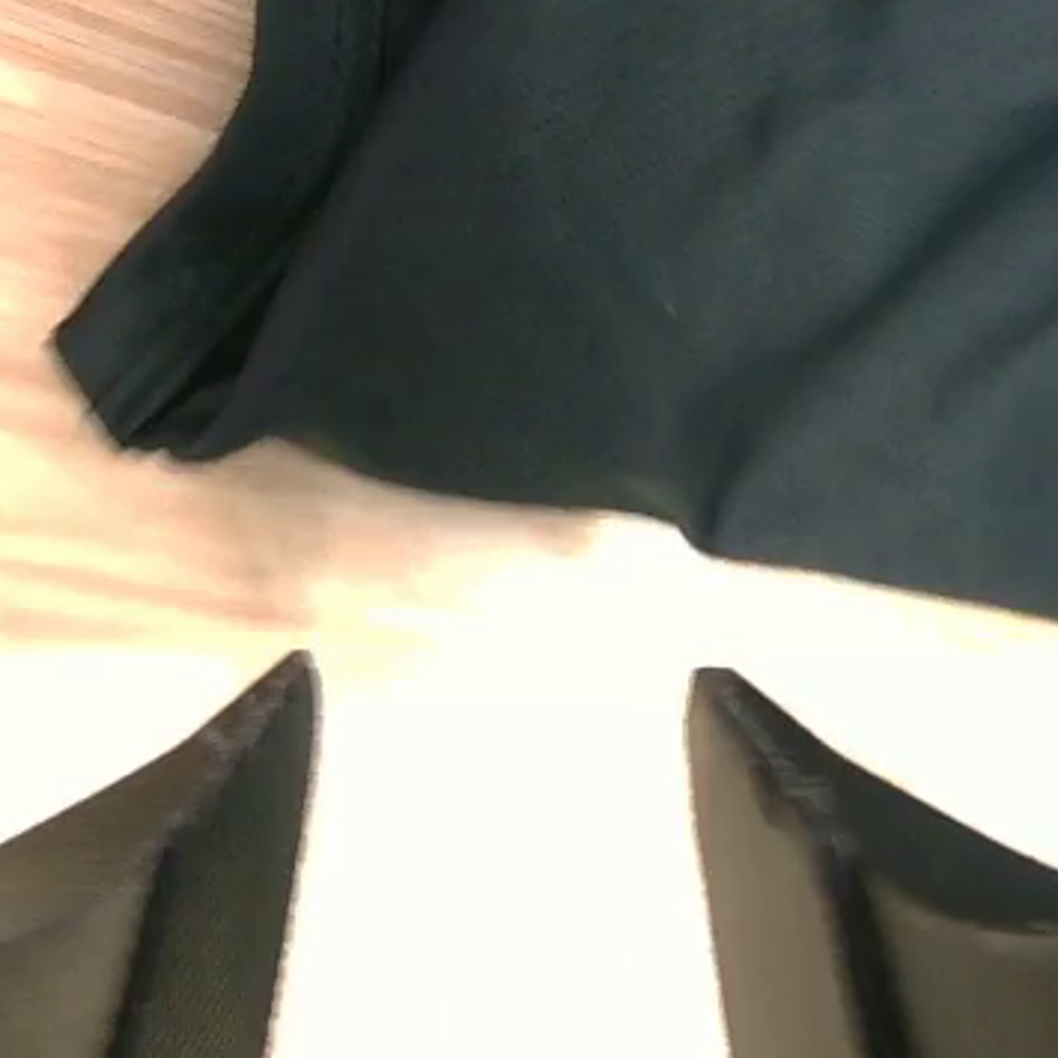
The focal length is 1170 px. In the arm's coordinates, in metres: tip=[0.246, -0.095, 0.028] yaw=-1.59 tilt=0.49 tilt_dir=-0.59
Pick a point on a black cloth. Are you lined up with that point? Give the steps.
Black cloth: at (934, 207)
Where the gripper would land: (472, 611)
Offset right in the image ~ 0.062 m
Offset up in the image ~ 0.055 m
Image right, in the arm's axes = (cos(yaw), sin(yaw)) = (cos(-1.59), sin(-1.59)) = (-0.019, -1.000)
Image up, in the arm's axes = (-sin(yaw), cos(yaw)) = (1.000, -0.019)
Move = offset right * image right + offset up * image up = 0.062 * (-0.019, -1.000) + 0.055 * (1.000, -0.019) = (0.054, -0.063) m
Target = tip + move = (0.246, -0.095) + (0.054, -0.063) = (0.300, -0.158) m
Distance to move = sqrt(0.054**2 + (-0.063)**2) = 0.083 m
Lined up (within 0.02 m)? 0.083 >= 0.02, so no
